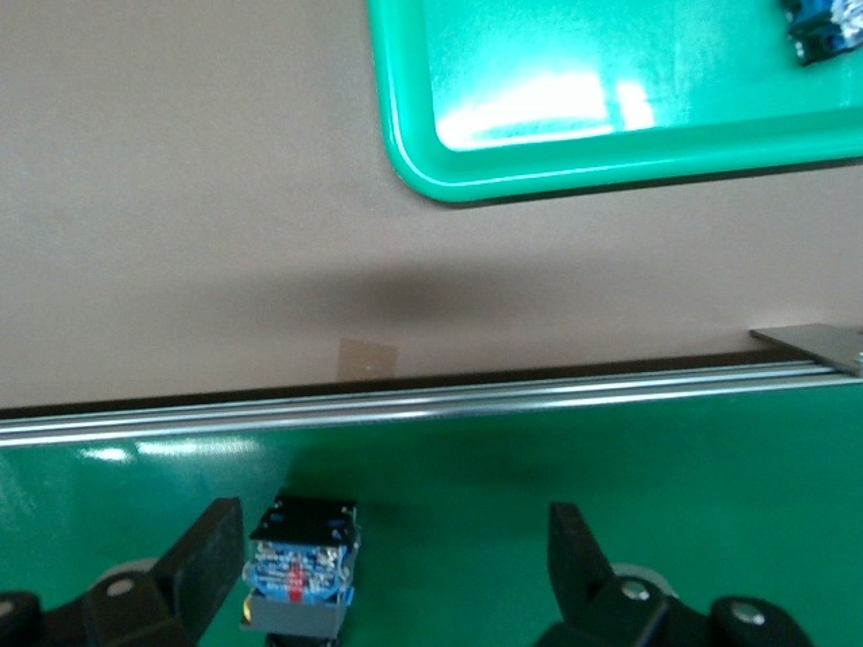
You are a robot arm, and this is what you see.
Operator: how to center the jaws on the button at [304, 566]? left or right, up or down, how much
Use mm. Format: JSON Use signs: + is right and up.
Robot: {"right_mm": -33, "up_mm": -21}
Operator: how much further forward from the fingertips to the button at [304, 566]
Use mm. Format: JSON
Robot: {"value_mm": 6}
